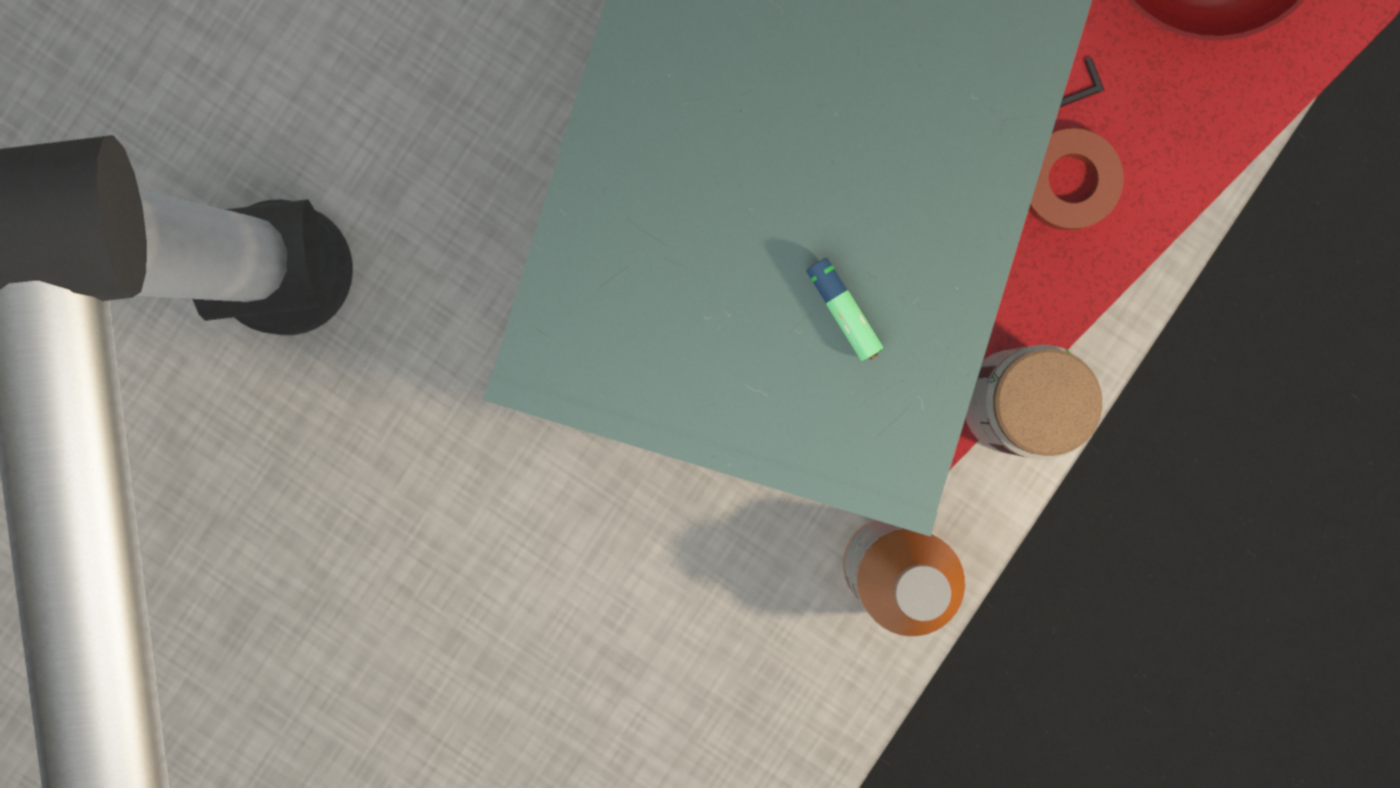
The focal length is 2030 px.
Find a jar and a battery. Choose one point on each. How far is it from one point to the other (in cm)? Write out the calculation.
Jar: pixel (1035, 402), depth ≈ 117.5 cm
Battery: pixel (844, 309), depth ≈ 82.5 cm
Gap in the image plane ≈ 14.1 cm
Depth gap = 117.5 − 82.5 = 35.0 cm
Total distance = √(gap in the image plane² + depth gap²) = √(14.1² + 35.0²) = 37.7 cm
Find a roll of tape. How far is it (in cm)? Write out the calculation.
Location: (1102, 176)
Opposite edges: (1065, 230), (1095, 134)
Apparent span = √((1095 − 1065)² + (230 − 134)²) = 101 px
Physical span ≈ 6.4 cm
Depth = focal length × physical span ÷ apparent span = 2030 × 6.4 ÷ 101 = 128.6 cm
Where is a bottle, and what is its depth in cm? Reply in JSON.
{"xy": [904, 578], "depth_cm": 111.4}
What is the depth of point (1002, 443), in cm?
120.0
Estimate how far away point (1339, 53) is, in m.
1.309
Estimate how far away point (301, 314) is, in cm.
127.5
